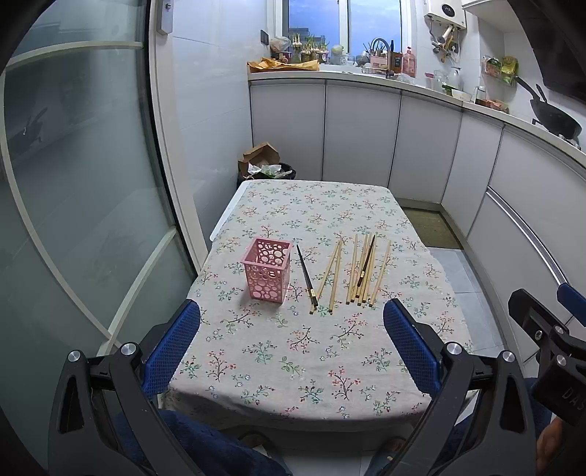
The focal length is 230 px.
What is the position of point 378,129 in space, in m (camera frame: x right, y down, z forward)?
(0.458, -0.591, 1.051)

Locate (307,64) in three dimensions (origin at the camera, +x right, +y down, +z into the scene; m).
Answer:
(0.086, -1.059, 1.060)

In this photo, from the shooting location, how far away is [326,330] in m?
0.384

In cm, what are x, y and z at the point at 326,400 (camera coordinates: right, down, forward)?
(5.0, 24.5, 28.0)

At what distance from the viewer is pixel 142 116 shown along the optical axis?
27.1 cm

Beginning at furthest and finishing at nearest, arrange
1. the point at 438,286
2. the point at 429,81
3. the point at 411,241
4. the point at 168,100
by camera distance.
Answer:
1. the point at 429,81
2. the point at 411,241
3. the point at 438,286
4. the point at 168,100

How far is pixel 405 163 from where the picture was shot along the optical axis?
1.141m

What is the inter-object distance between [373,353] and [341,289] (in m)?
0.157

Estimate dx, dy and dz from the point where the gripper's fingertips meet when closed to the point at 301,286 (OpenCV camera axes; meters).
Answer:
(0.019, 0.063, 0.342)

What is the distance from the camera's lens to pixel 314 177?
127.8 centimetres

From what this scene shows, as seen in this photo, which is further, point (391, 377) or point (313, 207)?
point (313, 207)

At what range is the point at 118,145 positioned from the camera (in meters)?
0.237

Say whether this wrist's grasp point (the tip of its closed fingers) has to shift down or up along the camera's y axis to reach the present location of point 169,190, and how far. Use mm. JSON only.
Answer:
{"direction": "up", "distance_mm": 127}

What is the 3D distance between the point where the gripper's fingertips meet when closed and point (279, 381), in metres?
0.258

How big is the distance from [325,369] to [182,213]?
39.9 centimetres

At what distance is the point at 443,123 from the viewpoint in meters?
0.939

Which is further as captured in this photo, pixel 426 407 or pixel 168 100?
pixel 168 100

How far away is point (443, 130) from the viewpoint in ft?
3.157

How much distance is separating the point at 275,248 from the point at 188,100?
1.780ft

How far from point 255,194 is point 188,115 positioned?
0.363m

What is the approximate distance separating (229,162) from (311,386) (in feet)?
2.993

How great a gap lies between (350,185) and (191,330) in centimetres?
83.3

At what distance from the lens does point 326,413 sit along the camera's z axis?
0.262 metres

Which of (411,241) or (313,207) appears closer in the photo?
(411,241)

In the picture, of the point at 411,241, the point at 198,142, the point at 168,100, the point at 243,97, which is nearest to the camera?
the point at 168,100

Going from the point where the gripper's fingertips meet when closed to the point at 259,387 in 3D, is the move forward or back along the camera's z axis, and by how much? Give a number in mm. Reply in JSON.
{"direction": "forward", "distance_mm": 163}

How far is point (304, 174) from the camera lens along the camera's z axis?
1278mm
